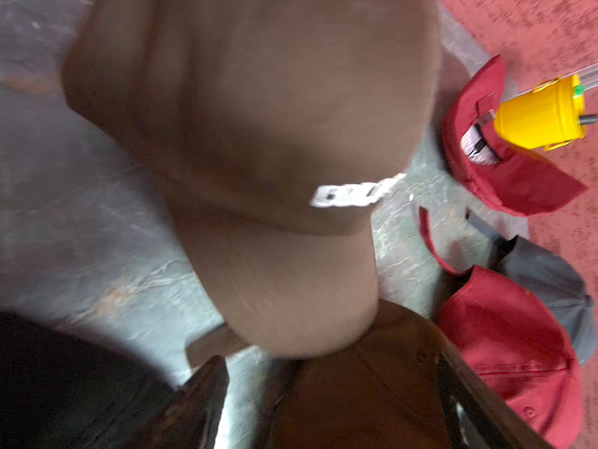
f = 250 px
1. Should the camera pan left to bring the red cap at (520, 186) to the centre of the shot?
no
2. With pixel x growing to the right, is the red cap at (520, 186)'s x-coordinate smaller or larger than the gripper's in the camera image?
larger
